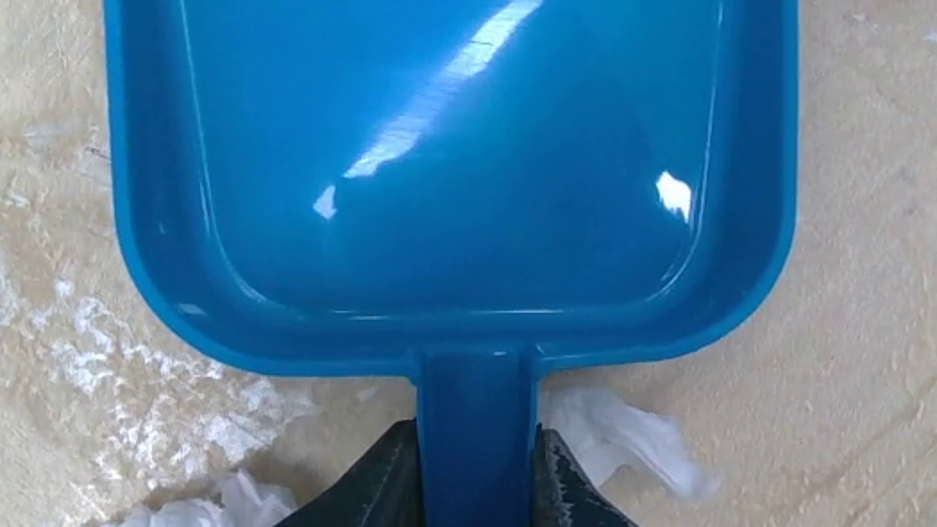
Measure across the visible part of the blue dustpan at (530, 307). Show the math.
True size ≈ 10.6 cm
Edges: (152, 307), (755, 307)
Size in the image = 755 − 152 = 603 px
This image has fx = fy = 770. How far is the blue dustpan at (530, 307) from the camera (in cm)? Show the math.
Depth = focal length × true size / size in the image = 770 × 10.6 / 603 = 13.5 cm
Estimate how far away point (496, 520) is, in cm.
13.8
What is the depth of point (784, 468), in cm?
16.8
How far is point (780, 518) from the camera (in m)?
0.169
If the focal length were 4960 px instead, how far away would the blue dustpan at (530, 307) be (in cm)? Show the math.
Depth = focal length × true size / size in the image = 4960 × 10.6 / 603 = 87.2 cm
